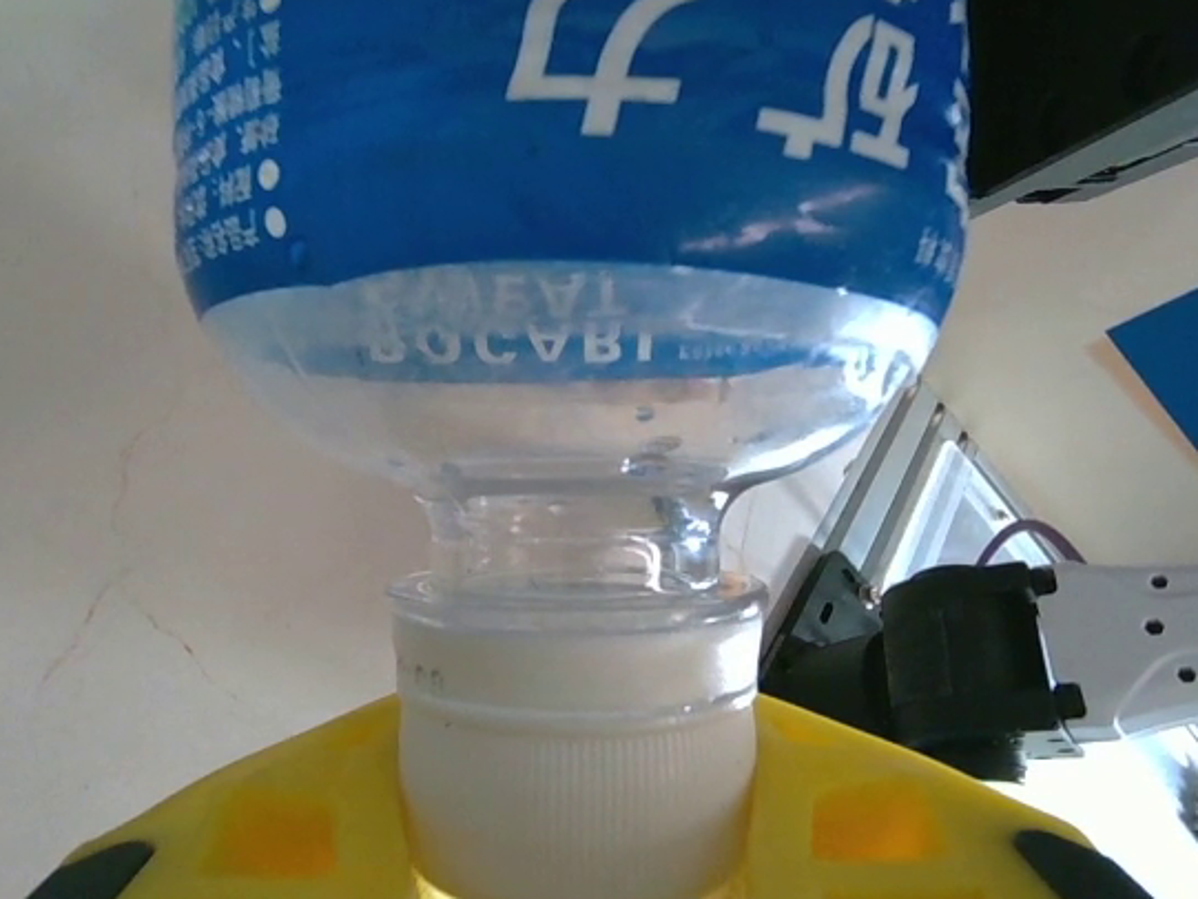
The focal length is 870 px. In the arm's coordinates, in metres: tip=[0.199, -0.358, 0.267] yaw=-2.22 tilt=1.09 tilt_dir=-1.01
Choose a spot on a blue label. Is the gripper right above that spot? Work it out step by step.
Blue label: at (700, 80)
Going straight down, the gripper lands at: (580, 745)
Offset right in the picture ≈ -0.025 m (measured parallel to the ground, though from here the point appears right of the landing spot)
Offset up in the picture ≈ 0.033 m
Picture right, in the arm's axes = (cos(yaw), sin(yaw)) = (cos(-2.22), sin(-2.22)) = (-0.605, -0.797)
Picture up, in the arm's axes = (-sin(yaw), cos(yaw)) = (0.797, -0.605)
Move = offset right · picture right + offset up · picture up = -0.025 · (-0.605, -0.797) + 0.033 · (0.797, -0.605) = (0.041, 0.000) m
New position = tip + move = (0.199, -0.358) + (0.041, 0.000) = (0.240, -0.358) m
Length of the move = √(0.041² + 0.000²) = 0.041 m
Lined up (within 0.02 m)? 0.041 ≥ 0.02, so no
